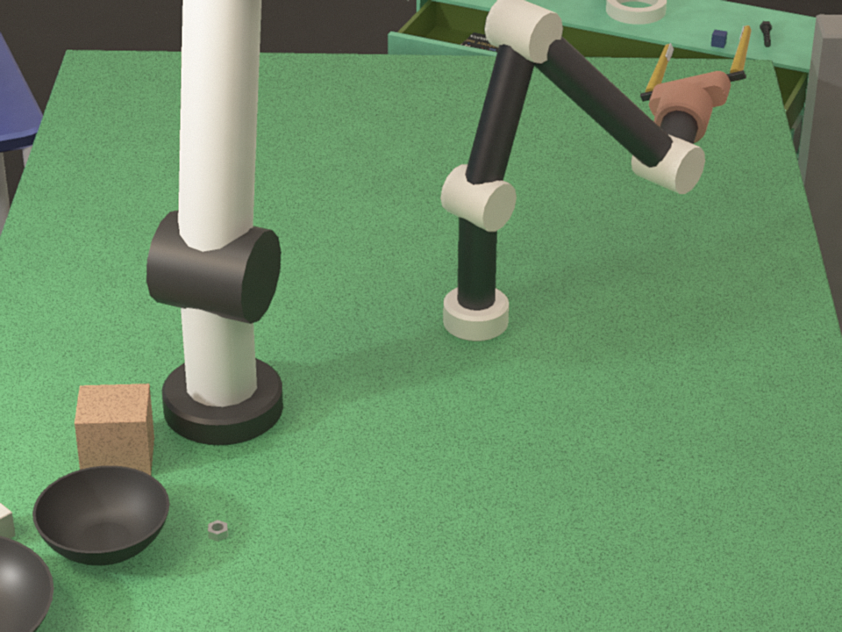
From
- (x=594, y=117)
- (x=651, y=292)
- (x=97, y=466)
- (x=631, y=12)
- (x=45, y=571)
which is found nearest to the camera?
(x=45, y=571)

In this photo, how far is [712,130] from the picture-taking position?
2.81m

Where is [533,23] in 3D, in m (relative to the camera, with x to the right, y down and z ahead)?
(0.121, -0.315, 2.223)

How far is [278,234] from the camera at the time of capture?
2584 millimetres

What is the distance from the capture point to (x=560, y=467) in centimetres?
220.4

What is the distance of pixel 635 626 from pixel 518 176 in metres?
0.85

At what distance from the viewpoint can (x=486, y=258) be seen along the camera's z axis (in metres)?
2.35

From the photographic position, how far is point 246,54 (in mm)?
2052

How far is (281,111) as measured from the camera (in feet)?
9.34

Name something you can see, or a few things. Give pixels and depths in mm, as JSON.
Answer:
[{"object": "bowl", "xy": [101, 513], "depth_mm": 2128}]

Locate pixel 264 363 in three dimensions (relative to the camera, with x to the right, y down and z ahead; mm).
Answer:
(-174, 53, 2298)

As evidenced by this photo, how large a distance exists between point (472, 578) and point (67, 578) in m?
0.40

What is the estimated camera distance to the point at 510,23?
2239mm

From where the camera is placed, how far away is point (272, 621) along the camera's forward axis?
79.00 inches

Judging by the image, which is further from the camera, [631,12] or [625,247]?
[631,12]

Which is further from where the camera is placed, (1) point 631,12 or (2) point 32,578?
(1) point 631,12

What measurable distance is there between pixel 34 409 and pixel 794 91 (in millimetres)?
1620

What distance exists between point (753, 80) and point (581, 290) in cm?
60.3
